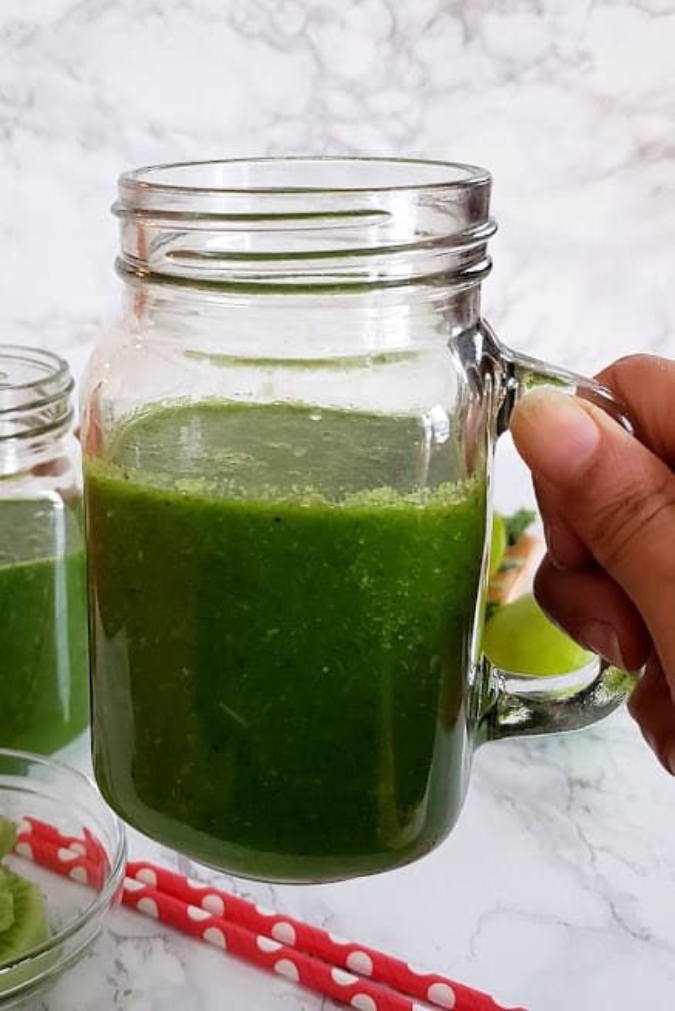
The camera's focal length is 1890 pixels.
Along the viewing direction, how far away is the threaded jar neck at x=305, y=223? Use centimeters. Somewhere near 32.6 centimeters.
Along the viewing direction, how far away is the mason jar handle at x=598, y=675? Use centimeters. Somewhere near 39.7 centimeters.
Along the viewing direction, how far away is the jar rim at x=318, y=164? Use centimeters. Somewhere near 38.1 centimeters.
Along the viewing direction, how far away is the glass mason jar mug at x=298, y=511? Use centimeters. Somewhere near 33.1 centimeters.
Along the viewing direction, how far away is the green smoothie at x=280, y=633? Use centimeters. Somewhere near 33.5 centimeters.
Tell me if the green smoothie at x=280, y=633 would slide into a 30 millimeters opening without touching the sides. no
